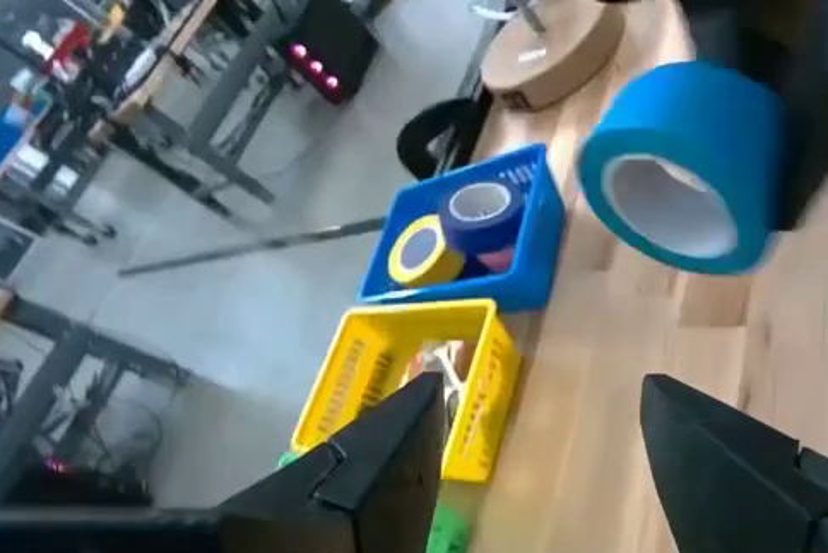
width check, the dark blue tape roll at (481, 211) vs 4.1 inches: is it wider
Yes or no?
no
